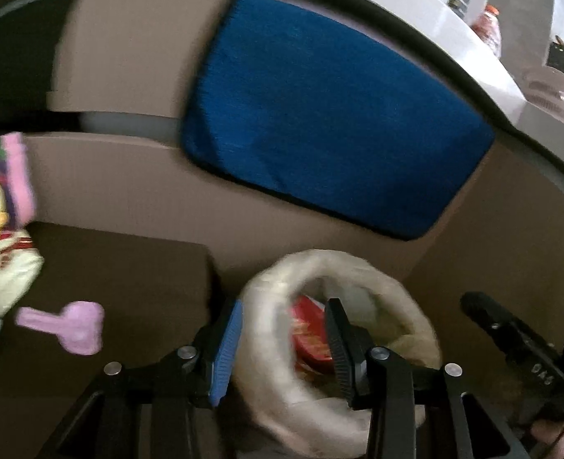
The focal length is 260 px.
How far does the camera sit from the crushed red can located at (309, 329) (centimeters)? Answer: 27.9 cm
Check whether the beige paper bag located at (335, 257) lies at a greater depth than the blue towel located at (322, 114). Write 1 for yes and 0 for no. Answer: 1
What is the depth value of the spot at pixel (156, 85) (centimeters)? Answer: 17.6 cm
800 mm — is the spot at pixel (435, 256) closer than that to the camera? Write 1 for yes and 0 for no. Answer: 1
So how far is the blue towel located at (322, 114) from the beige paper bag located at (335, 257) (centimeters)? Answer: 16.7 cm
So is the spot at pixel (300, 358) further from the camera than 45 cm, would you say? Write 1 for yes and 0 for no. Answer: 0
